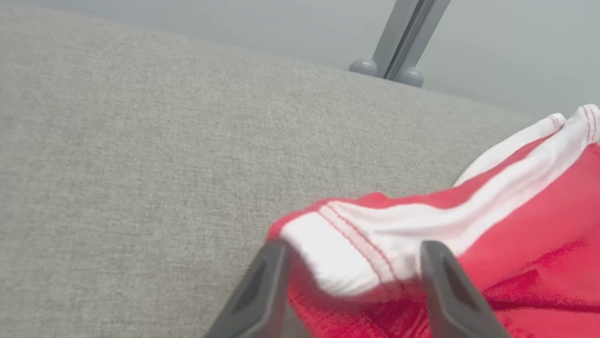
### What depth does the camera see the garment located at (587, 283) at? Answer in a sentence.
The garment located at (587, 283) appears at a camera distance of 5.7 in.

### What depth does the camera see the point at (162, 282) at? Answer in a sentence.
The point at (162, 282) appears at a camera distance of 5.2 in.

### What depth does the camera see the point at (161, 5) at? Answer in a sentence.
The point at (161, 5) appears at a camera distance of 20.4 in.

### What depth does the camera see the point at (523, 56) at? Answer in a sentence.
The point at (523, 56) appears at a camera distance of 23.8 in.

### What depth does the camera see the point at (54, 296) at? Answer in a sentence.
The point at (54, 296) appears at a camera distance of 4.8 in.

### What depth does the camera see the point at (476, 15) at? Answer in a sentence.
The point at (476, 15) appears at a camera distance of 22.1 in.

